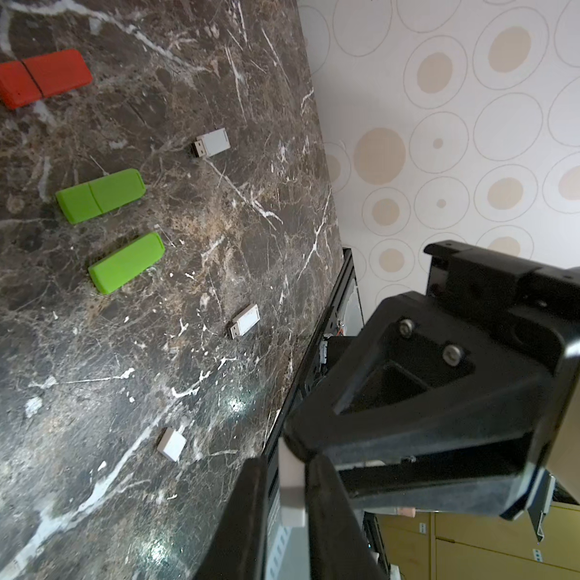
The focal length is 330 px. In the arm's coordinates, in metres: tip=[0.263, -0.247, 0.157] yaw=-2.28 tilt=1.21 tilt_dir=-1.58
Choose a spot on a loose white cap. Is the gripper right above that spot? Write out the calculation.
Loose white cap: pixel (173, 445)
Spot straight below the gripper: (286, 473)
Gap right in the image ≈ 0.102 m, ignoring height (the point only appears left of the landing spot because of the viewpoint)
Gap up in the image ≈ -0.030 m, ignoring height (the point only appears above the landing spot because of the viewpoint)
Image right, in the arm's axes = (cos(yaw), sin(yaw)) = (cos(-2.28), sin(-2.28)) = (-0.651, -0.759)
Image up, in the arm's axes = (-sin(yaw), cos(yaw)) = (0.759, -0.651)
Move = gap right × image right + gap up × image up = 0.102 × (-0.651, -0.759) + (-0.030) × (0.759, -0.651) = (-0.089, -0.058) m
Goal = tip + move = (0.263, -0.247) + (-0.089, -0.058) = (0.174, -0.305) m
Length of the move = √((-0.089)² + (-0.058)²) = 0.106 m
Lined up (within 0.02 m)? 0.106 ≥ 0.02, so no
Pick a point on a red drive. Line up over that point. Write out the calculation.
Red drive: pixel (37, 78)
Spot straight below the gripper: (286, 473)
Gap right in the image ≈ -0.016 m
Gap up in the image ≈ 0.166 m
Image right, in the arm's axes = (cos(yaw), sin(yaw)) = (cos(-2.28), sin(-2.28)) = (-0.651, -0.759)
Image up, in the arm's axes = (-sin(yaw), cos(yaw)) = (0.759, -0.651)
Move = gap right × image right + gap up × image up = -0.016 × (-0.651, -0.759) + 0.166 × (0.759, -0.651) = (0.136, -0.096) m
Goal = tip + move = (0.263, -0.247) + (0.136, -0.096) = (0.399, -0.343) m
Length of the move = √(0.136² + (-0.096)²) = 0.166 m
Lined up before moving (within 0.02 m)? 0.166 ≥ 0.02, so no
